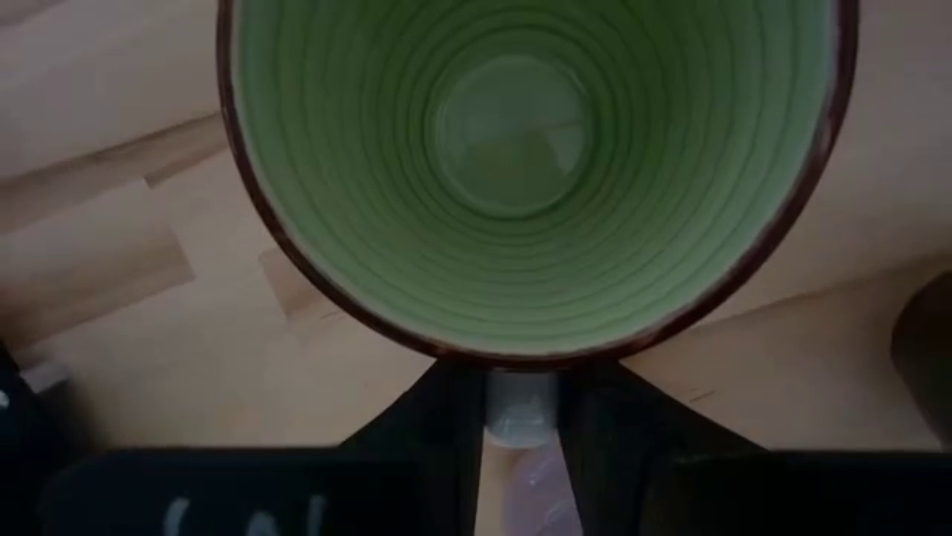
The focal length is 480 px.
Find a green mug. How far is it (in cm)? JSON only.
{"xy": [530, 164], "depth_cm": 13.5}
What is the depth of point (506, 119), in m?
0.134
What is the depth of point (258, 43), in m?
0.075
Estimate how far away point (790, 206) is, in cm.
6.7
